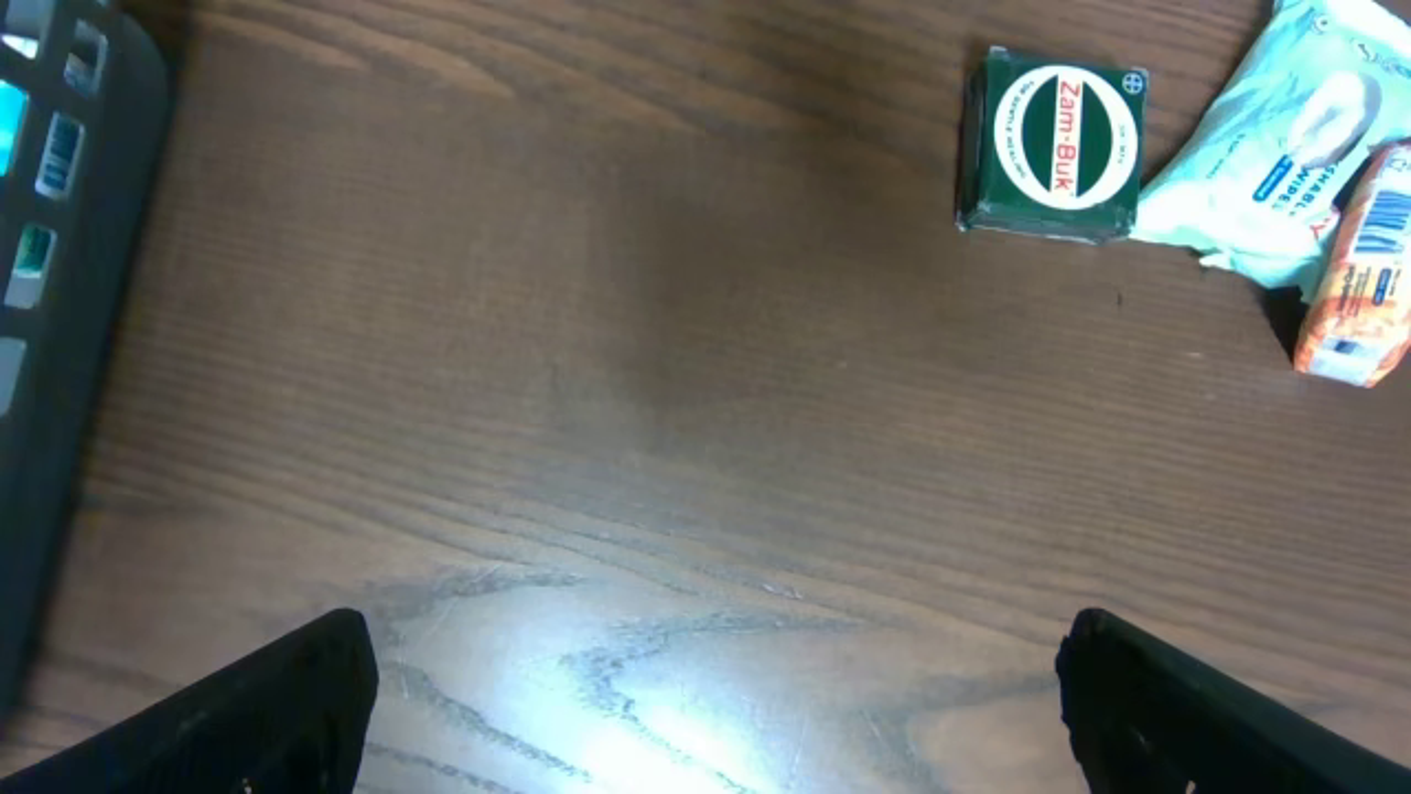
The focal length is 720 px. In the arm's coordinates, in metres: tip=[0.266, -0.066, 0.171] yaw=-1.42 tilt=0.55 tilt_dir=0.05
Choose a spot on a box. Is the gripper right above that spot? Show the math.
Box: pixel (1050, 142)
Going straight down, the gripper lands at: (680, 527)
Offset right in the picture ~ 0.134 m
Offset up in the picture ~ 0.142 m
Picture right, in the arm's axes = (cos(yaw), sin(yaw)) = (cos(-1.42), sin(-1.42)) = (0.150, -0.989)
Picture up, in the arm's axes = (-sin(yaw), cos(yaw)) = (0.989, 0.150)
Move = offset right * picture right + offset up * picture up = 0.134 * (0.150, -0.989) + 0.142 * (0.989, 0.150) = (0.161, -0.111) m
Goal = tip + move = (0.266, -0.066) + (0.161, -0.111) = (0.427, -0.177) m
Distance to move = sqrt(0.161**2 + (-0.111)**2) = 0.196 m
Lined up (within 0.02 m)? 0.196 >= 0.02, so no
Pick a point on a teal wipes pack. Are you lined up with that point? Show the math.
Teal wipes pack: pixel (1310, 106)
Going straight down, the gripper lands at: (680, 527)
Offset right in the picture ~ 0.230 m
Offset up in the picture ~ 0.157 m
Picture right, in the arm's axes = (cos(yaw), sin(yaw)) = (cos(-1.42), sin(-1.42)) = (0.150, -0.989)
Picture up, in the arm's axes = (-sin(yaw), cos(yaw)) = (0.989, 0.150)
Move = offset right * picture right + offset up * picture up = 0.230 * (0.150, -0.989) + 0.157 * (0.989, 0.150) = (0.190, -0.204) m
Goal = tip + move = (0.266, -0.066) + (0.190, -0.204) = (0.456, -0.270) m
Distance to move = sqrt(0.190**2 + (-0.204)**2) = 0.279 m
Lined up (within 0.02 m)? 0.279 >= 0.02, so no
